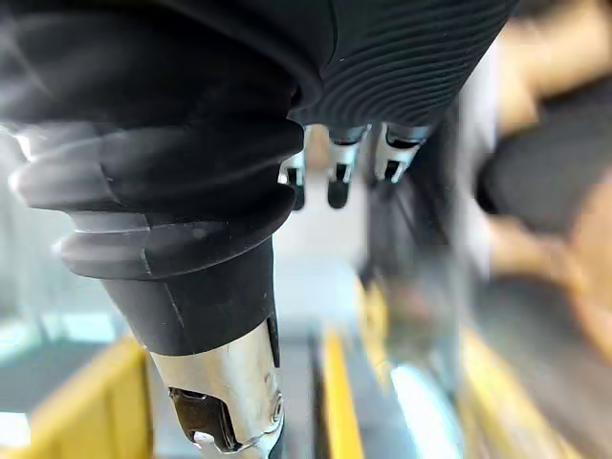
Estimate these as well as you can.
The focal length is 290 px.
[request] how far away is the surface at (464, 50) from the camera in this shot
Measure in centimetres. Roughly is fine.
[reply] 6
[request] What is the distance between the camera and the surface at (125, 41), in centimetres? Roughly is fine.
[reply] 4
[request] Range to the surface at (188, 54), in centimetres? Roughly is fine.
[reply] 4
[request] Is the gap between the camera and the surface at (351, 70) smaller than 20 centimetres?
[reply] yes
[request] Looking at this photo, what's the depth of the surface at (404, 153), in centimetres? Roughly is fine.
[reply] 13
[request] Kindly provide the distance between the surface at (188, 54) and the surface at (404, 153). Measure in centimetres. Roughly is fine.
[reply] 11
